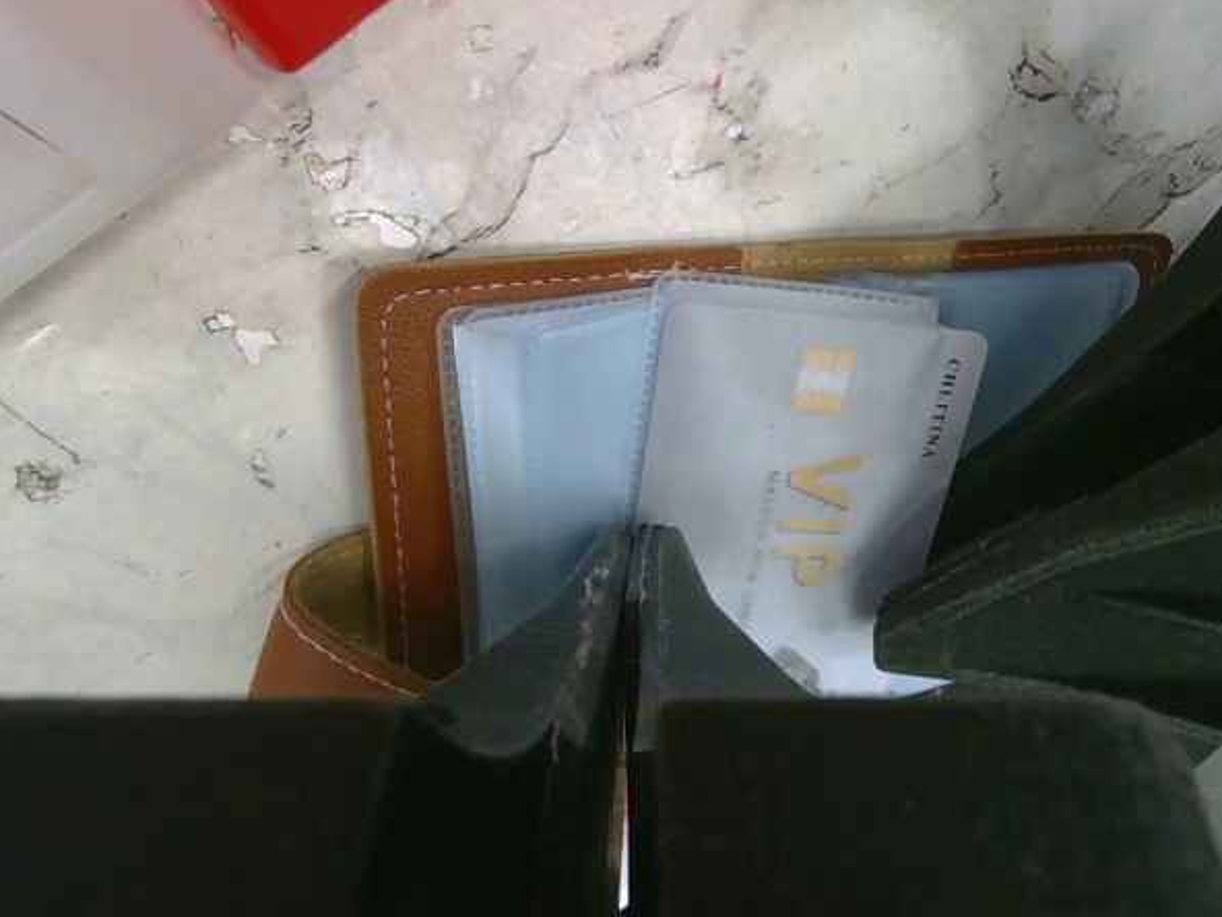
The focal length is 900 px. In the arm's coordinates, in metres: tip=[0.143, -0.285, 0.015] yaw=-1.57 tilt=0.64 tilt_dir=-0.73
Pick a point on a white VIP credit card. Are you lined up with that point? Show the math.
White VIP credit card: pixel (812, 405)
Where the gripper would land if it went straight down: (624, 527)
Gap right in the picture ≈ 0.028 m
Gap up in the picture ≈ 0.022 m
Picture right, in the arm's axes = (cos(yaw), sin(yaw)) = (cos(-1.57), sin(-1.57)) = (0.001, -1.000)
Picture up, in the arm's axes = (-sin(yaw), cos(yaw)) = (1.000, 0.001)
Move = gap right × picture right + gap up × picture up = 0.028 × (0.001, -1.000) + 0.022 × (1.000, 0.001) = (0.022, -0.028) m
Target = tip + move = (0.143, -0.285) + (0.022, -0.028) = (0.165, -0.313) m
Length of the move = √(0.022² + (-0.028)²) = 0.036 m
Lined up (within 0.02 m)? 0.036 ≥ 0.02, so no
